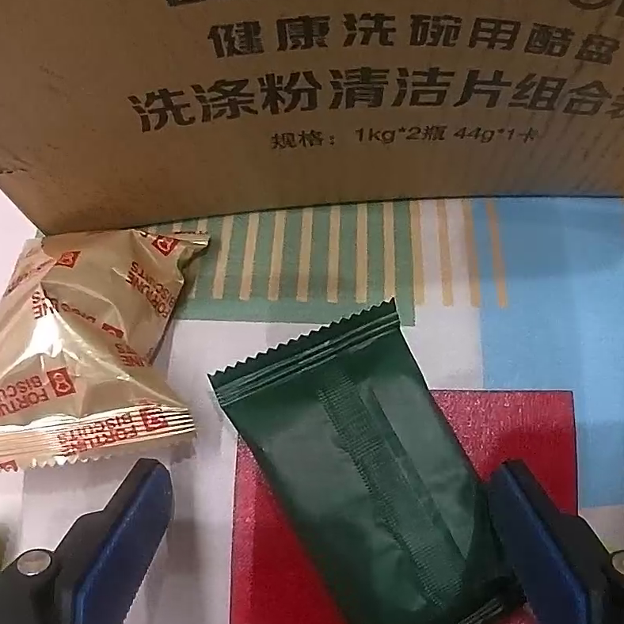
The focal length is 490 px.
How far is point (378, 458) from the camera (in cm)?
11.9
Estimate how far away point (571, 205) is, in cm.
15.3
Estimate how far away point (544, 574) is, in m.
0.080
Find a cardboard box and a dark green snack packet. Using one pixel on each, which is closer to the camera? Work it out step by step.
Cardboard box: at (156, 7), depth ≈ 7.2 cm
Dark green snack packet: at (367, 468), depth ≈ 11.8 cm
Depths: 7.2 < 11.8
Answer: cardboard box
